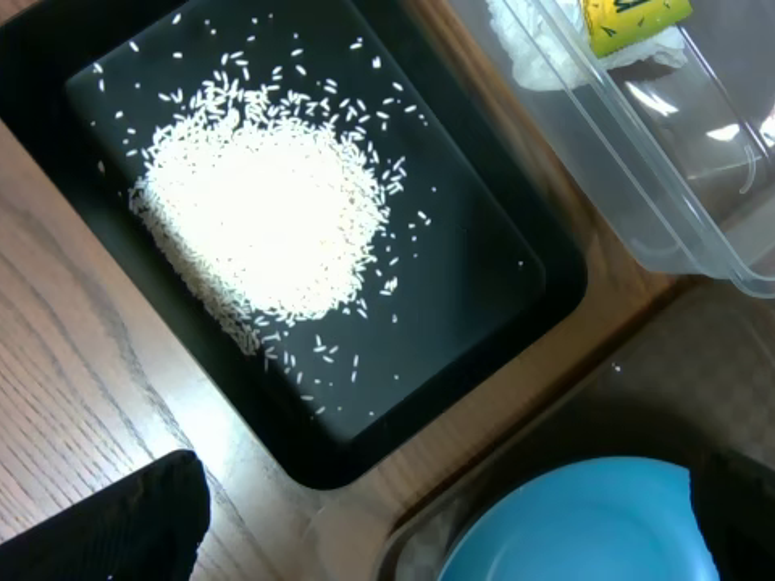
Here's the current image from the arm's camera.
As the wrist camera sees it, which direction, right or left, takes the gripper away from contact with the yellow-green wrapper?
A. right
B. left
B
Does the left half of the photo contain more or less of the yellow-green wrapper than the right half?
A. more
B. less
B
